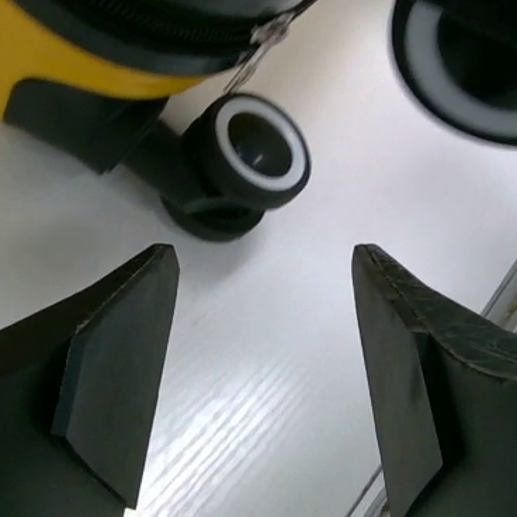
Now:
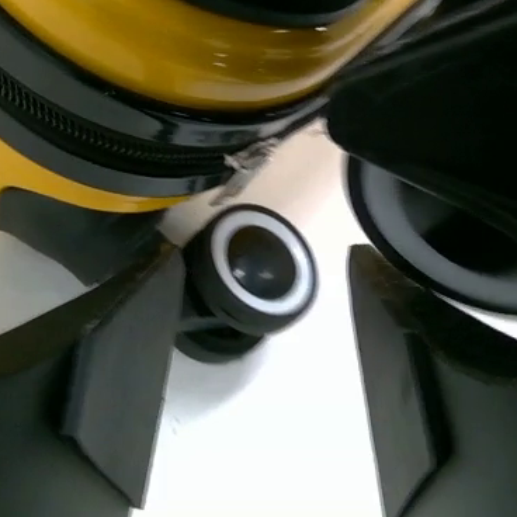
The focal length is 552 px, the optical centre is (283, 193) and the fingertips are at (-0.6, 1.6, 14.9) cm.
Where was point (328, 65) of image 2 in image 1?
out of view
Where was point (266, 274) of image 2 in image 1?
[265, 154]
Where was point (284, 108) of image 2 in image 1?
out of view
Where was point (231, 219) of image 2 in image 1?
[230, 104]
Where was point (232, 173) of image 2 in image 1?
[250, 51]
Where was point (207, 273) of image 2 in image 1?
[213, 154]
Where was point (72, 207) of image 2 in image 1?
[89, 96]
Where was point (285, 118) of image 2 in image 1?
out of view
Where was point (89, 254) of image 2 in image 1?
[101, 145]
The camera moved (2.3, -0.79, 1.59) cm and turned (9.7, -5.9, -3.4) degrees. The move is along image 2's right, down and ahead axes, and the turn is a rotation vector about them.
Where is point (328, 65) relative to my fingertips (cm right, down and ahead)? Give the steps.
Same point in image 1: out of view, so can't triangulate
Depth by eye ≈ 14.5 cm
Right of the camera = (x - centre x) * depth / focal length = (328 - 283) * 14.5 / 552 = 1.2 cm
Down from the camera = (y - centre y) * depth / focal length = (65 - 193) * 14.5 / 552 = -3.4 cm
Offset = (right, down, depth) - fingertips = (1.2, -3.4, 14.5) - (-0.6, 1.6, 14.9) = (1.8, -5.0, -0.4) cm
Between the fingers? no
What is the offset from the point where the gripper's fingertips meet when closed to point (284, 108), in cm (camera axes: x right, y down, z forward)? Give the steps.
Same point in image 1: out of view, so can't triangulate
Depth by eye ≈ 15.2 cm
Right of the camera = (x - centre x) * depth / focal length = (284 - 283) * 15.2 / 552 = 0.0 cm
Down from the camera = (y - centre y) * depth / focal length = (108 - 193) * 15.2 / 552 = -2.3 cm
Offset = (right, down, depth) - fingertips = (0.0, -2.3, 15.2) - (-0.6, 1.6, 14.9) = (0.6, -3.9, 0.3) cm
Between the fingers? no
